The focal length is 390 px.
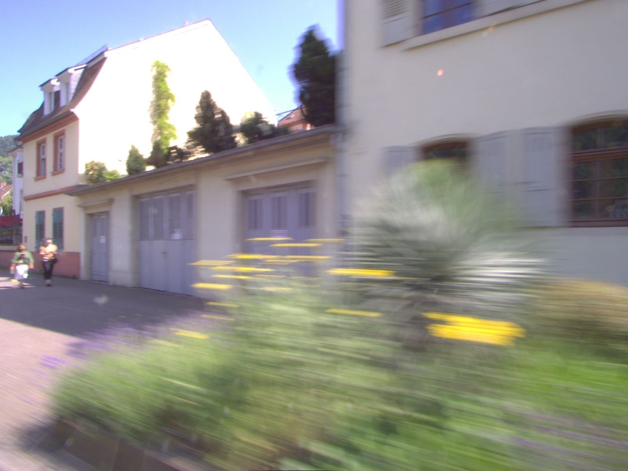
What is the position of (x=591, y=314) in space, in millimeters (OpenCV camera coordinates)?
(2167, 595, 3121)

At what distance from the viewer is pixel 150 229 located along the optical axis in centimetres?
1297

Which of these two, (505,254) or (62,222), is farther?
(62,222)

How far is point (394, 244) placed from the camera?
103 inches

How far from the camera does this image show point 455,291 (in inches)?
98.6

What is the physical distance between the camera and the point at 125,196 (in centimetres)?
1375

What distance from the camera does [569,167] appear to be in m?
6.00

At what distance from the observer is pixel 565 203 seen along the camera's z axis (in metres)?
5.90

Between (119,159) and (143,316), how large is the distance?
9041mm

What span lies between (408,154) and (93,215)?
14.6 m

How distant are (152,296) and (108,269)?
5.72 metres

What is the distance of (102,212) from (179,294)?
23.0 ft

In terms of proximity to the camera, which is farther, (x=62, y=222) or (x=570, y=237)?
(x=62, y=222)

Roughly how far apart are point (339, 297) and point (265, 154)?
143 inches

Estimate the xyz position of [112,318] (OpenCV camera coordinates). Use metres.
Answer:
(-4.15, 1.64, 7.71)

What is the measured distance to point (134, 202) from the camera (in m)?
13.3

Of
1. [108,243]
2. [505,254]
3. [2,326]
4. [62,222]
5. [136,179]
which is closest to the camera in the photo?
[505,254]

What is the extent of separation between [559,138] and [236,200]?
22.2ft

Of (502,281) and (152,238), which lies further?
(152,238)

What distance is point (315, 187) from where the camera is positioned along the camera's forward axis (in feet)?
27.4

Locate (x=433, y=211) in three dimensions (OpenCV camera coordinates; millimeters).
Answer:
(812, -158, 2673)

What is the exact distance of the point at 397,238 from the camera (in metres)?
2.69

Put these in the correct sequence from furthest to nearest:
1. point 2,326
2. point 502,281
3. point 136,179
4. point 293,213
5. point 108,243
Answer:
point 108,243 → point 136,179 → point 293,213 → point 2,326 → point 502,281
